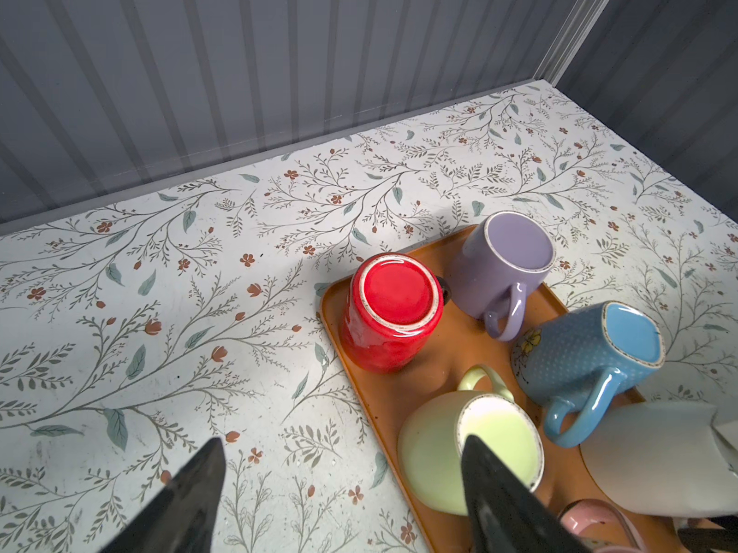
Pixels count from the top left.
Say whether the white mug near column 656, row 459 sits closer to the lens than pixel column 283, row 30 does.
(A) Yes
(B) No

(A)

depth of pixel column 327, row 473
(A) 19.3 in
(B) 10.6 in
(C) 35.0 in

(B)

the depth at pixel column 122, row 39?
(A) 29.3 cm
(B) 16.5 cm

(A)

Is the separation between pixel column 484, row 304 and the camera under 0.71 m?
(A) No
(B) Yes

(B)

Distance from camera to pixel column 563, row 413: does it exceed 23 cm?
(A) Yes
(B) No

(A)

